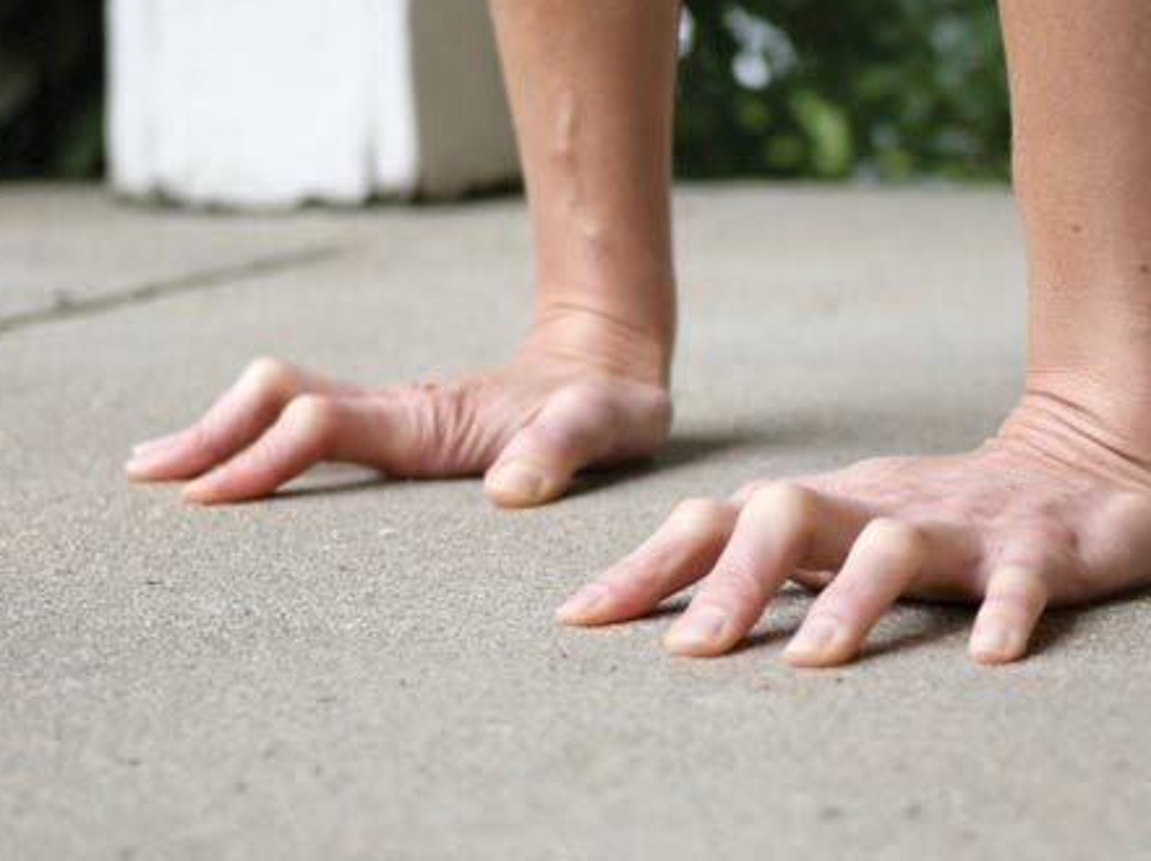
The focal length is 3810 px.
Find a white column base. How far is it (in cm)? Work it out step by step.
Location: (301, 87)
Opposite edges: (108, 76), (505, 97)
Span in the image = sqrt((505 - 108)^2 + (97 - 76)^2) = 398 px
Real span ≈ 25.0 cm
Distance from the camera = focal length * real span / span in the image = 3810 * 25.0 / 398 = 239.3 cm
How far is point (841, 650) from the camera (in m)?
1.04
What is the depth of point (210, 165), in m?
2.41
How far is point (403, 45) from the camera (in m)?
2.36
